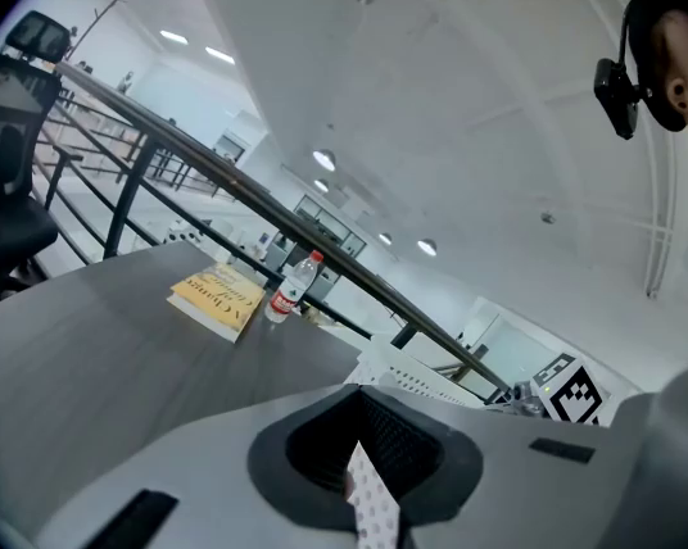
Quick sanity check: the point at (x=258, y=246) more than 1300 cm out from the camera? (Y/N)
N
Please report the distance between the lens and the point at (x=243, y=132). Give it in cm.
413.0 cm
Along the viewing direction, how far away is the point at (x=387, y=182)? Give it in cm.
489.7 cm
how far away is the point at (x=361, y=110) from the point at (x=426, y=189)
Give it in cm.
219.8 cm
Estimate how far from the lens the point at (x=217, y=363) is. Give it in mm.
283 mm
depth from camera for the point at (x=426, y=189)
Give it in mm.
4117 mm
